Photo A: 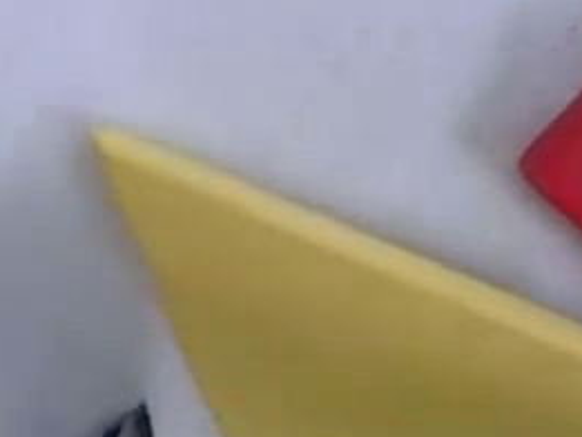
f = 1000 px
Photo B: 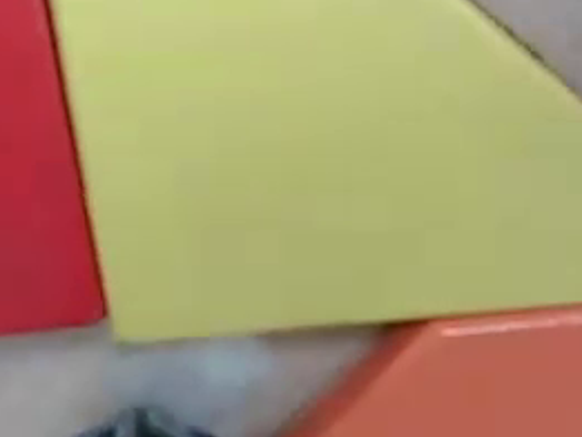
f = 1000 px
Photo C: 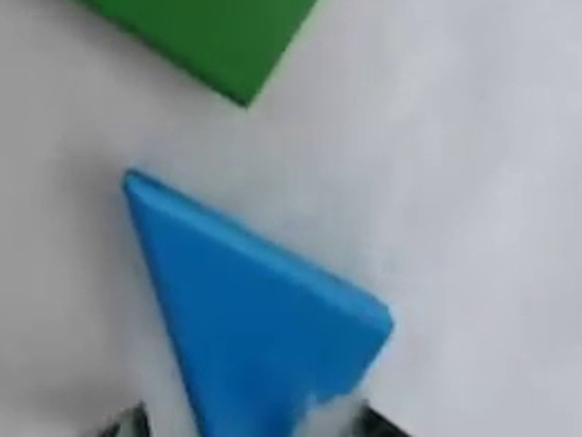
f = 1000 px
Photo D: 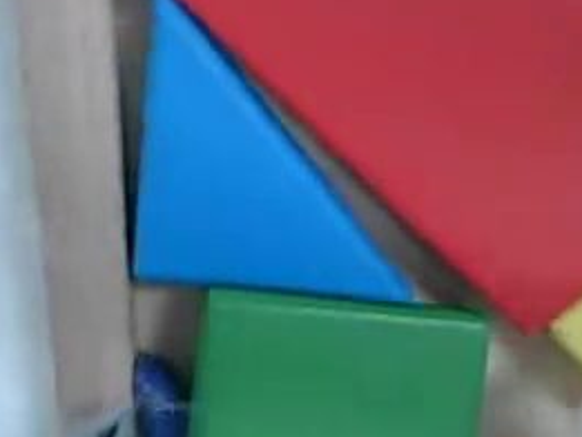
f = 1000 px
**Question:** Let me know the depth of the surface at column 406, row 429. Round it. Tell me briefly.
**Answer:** 12 cm.

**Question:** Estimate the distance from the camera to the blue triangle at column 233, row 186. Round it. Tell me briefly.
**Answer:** 12 cm.

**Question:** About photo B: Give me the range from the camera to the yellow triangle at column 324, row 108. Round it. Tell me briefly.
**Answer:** Around 10 cm.

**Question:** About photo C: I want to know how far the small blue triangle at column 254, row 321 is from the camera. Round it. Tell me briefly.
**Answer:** About 11 cm.

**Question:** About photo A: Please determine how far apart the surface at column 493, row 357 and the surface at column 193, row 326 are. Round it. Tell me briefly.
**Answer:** About 3 cm, straight-line.

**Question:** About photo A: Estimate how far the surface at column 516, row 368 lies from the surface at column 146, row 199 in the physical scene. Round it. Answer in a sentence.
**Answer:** I'd say 5 cm.

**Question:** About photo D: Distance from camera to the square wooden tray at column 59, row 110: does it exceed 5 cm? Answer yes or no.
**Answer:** Yes.

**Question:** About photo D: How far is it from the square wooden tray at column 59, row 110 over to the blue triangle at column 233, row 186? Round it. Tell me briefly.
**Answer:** approx 2 cm

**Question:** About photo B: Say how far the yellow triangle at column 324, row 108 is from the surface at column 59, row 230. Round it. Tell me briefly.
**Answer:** approx 3 cm

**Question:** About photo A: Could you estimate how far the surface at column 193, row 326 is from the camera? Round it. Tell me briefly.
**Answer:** Depth: 12 cm.

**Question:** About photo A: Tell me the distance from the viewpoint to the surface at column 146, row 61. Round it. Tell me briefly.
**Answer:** About 11 cm.

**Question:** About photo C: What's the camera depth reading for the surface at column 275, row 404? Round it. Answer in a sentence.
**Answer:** That's 12 cm.

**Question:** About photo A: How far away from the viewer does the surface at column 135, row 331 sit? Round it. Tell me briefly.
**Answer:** Maybe 12 cm.

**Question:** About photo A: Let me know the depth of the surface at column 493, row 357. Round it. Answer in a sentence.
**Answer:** The camera is 12 cm from the surface at column 493, row 357.

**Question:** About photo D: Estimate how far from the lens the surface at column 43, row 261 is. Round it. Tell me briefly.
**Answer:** Depth: 13 cm.

